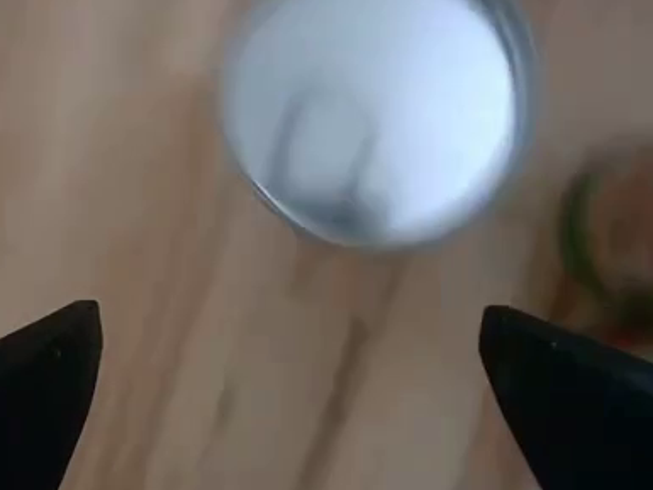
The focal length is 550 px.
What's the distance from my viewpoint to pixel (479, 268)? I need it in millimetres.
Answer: 212mm
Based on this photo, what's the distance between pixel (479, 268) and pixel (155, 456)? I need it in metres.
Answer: 0.14m
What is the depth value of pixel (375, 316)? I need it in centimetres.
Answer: 21cm
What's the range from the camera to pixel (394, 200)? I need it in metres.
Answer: 0.12m
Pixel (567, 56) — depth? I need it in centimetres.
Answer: 21cm
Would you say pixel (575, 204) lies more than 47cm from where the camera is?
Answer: No
